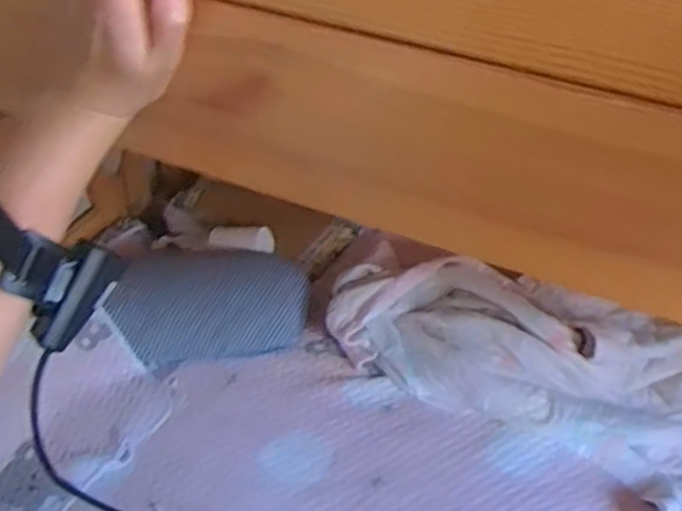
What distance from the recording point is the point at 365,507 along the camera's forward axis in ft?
4.02

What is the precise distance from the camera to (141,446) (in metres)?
1.33

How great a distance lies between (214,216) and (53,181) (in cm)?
132.5

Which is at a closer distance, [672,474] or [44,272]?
[44,272]

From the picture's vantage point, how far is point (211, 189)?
170.5cm

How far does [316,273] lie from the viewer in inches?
61.65

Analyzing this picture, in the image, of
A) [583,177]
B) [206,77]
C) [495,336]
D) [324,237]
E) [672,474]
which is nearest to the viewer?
[583,177]

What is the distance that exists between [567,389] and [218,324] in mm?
702

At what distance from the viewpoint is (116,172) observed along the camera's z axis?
1.66 m

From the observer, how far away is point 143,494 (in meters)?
1.26

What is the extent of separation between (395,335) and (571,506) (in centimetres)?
46.2

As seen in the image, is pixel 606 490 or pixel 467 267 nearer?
pixel 606 490

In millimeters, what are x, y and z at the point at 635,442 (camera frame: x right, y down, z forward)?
(517, 329, 1233)

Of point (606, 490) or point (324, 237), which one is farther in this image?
point (324, 237)

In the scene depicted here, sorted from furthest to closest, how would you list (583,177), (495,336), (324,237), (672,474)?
1. (324,237)
2. (495,336)
3. (672,474)
4. (583,177)

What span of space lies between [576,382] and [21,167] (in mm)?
1124

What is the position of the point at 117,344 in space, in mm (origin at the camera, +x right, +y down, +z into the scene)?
(-439, 176, 1420)

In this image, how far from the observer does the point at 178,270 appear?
5.098ft

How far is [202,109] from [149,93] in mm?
35

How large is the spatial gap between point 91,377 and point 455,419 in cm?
69.9

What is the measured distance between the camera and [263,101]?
1.400ft

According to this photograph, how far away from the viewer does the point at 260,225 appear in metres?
1.65

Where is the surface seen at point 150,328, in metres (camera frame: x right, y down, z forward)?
(-0.384, 0.148, 1.460)
